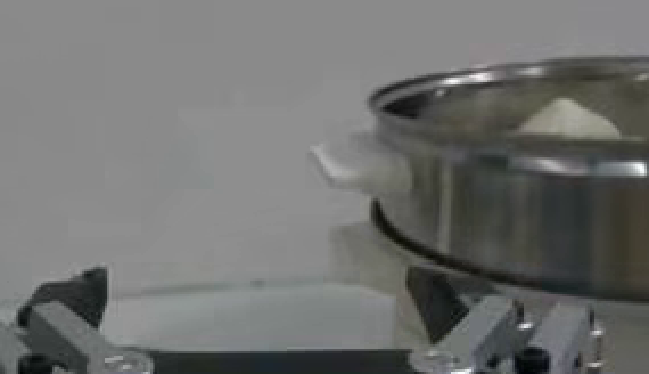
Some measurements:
Which one is less deep in the scene, the surface at (474, 135) or the surface at (201, 320)?
Answer:
the surface at (474, 135)
Report the depth value at the surface at (349, 142).
Answer:
approx. 46 cm
The surface at (645, 87) and the surface at (87, 179): which of them is farther from the lens?
Answer:
the surface at (87, 179)
Estimate depth: the surface at (342, 302).
Answer:
approx. 74 cm
How far does the surface at (119, 274) lie from the point of view of this shot?
Answer:
approx. 76 cm
